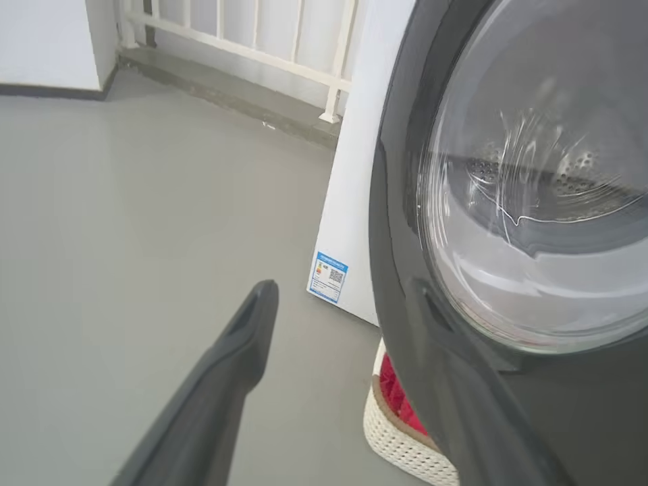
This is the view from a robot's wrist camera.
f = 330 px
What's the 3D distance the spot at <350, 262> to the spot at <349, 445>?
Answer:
30.4 cm
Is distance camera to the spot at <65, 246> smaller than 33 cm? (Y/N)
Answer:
N
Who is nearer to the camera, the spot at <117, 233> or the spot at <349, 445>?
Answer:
The spot at <349, 445>
